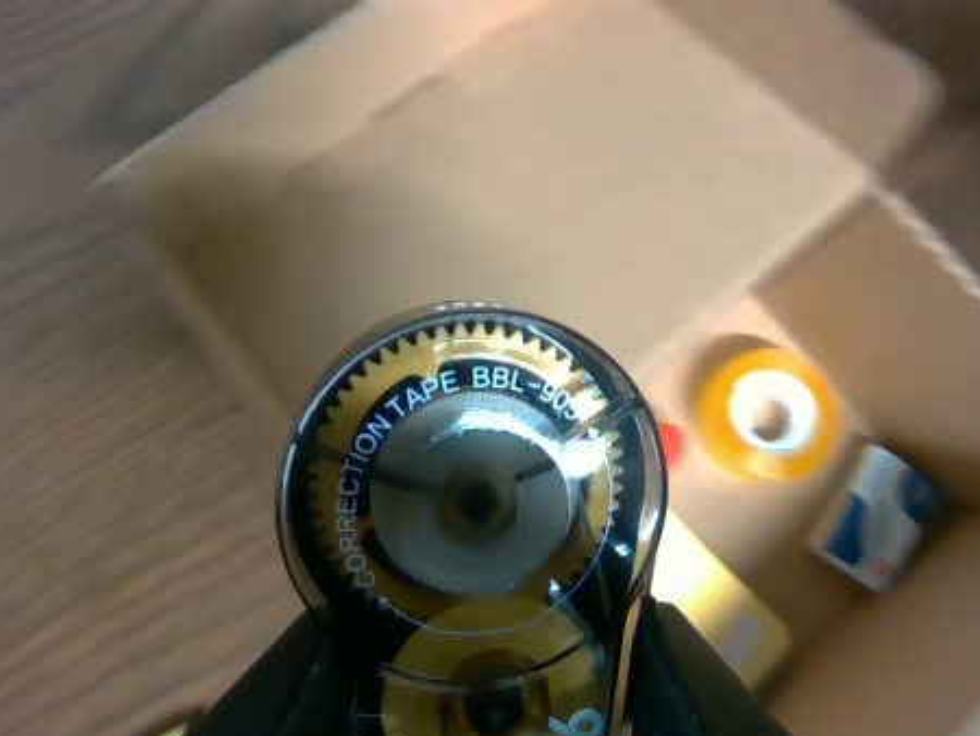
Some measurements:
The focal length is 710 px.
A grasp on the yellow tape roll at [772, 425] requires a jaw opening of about 0.06 meters.
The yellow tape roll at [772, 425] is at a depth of 0.30 meters.
